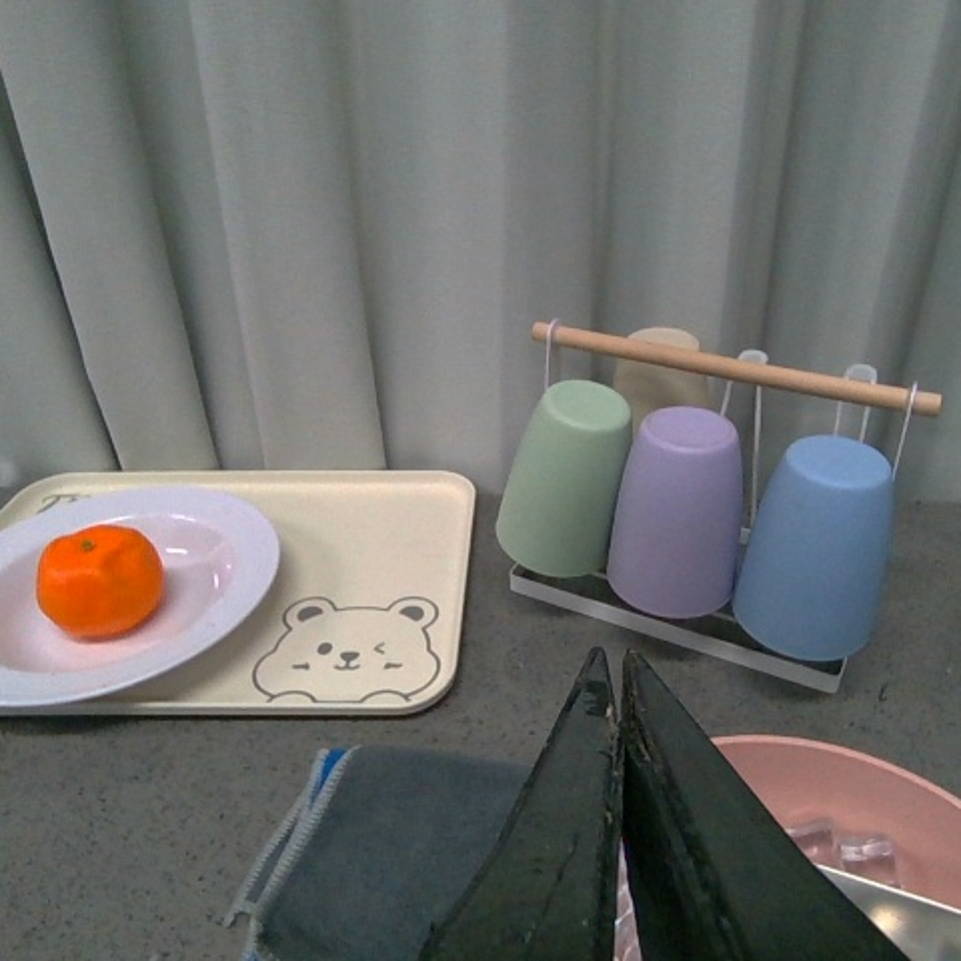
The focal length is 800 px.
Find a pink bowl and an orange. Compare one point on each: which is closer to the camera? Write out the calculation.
Pink bowl: at (959, 859), depth ≈ 28.8 cm
Orange: at (101, 579), depth ≈ 47.7 cm
Compare the depths: 28.8 < 47.7
Answer: pink bowl
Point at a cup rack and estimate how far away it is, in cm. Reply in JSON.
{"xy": [715, 635], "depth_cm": 49.0}
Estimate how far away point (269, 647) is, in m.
0.502
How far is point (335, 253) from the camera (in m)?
0.574
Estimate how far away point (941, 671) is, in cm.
49.4
